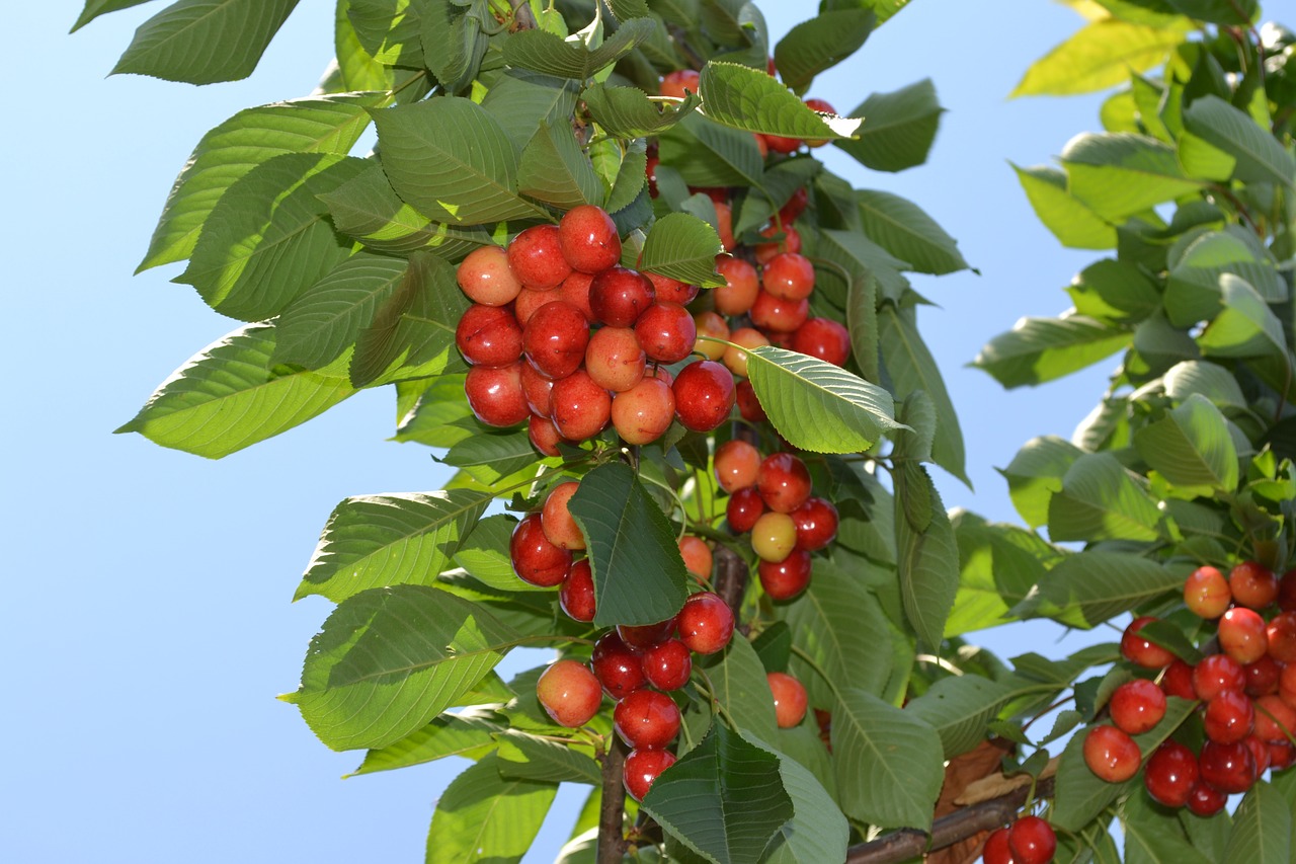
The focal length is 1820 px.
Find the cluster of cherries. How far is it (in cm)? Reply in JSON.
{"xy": [582, 340], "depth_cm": 49.2}
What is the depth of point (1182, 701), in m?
0.683
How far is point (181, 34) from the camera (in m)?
0.519
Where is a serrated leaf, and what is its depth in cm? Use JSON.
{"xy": [236, 397], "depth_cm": 54.7}
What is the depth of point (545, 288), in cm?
50.2
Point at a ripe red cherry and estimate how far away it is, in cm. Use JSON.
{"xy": [556, 338], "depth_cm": 48.8}
